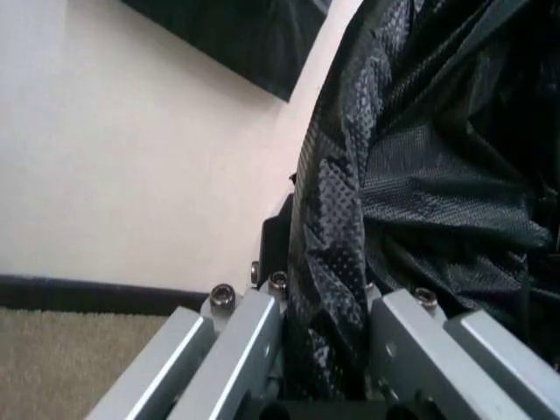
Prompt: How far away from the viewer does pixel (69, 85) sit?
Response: 35.8cm

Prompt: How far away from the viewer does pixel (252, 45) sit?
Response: 41.0cm

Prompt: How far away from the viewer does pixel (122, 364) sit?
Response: 48.9cm

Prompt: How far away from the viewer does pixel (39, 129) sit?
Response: 36.7cm

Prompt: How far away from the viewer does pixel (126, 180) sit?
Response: 44.3cm

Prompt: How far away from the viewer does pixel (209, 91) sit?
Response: 43.7cm

